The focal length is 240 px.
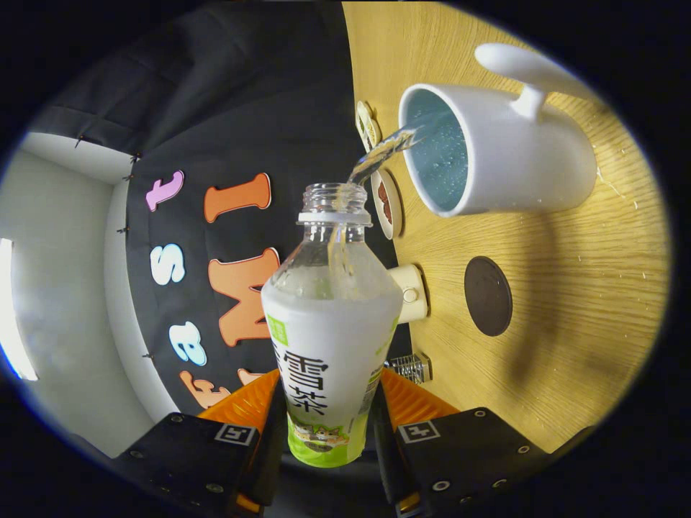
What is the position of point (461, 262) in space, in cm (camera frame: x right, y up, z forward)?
(14.2, -0.3, 26.6)

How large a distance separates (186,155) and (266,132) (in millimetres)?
457

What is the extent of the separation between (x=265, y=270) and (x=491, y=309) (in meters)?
0.677

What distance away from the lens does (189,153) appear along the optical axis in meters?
0.849

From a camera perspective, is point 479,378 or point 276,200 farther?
point 276,200

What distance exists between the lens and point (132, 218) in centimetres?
91.0

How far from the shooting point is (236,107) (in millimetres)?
831

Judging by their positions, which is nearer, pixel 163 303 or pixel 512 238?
pixel 512 238

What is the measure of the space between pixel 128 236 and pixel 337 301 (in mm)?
1497

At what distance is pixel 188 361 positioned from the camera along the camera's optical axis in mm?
801

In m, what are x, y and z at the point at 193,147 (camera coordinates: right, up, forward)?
(-0.725, 0.643, 0.849)

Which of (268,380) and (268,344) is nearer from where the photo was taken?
(268,380)

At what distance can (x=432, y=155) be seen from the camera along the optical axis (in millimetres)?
100

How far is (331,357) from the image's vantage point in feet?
0.260

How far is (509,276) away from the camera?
0.164 m

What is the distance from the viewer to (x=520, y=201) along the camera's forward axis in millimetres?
72

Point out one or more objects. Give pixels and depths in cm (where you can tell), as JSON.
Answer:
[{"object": "clear stream", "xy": [384, 151]}, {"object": "cup", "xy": [509, 162], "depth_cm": 5.7}, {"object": "bottle", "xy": [330, 338], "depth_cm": 7.6}]

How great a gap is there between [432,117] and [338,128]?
84.2cm
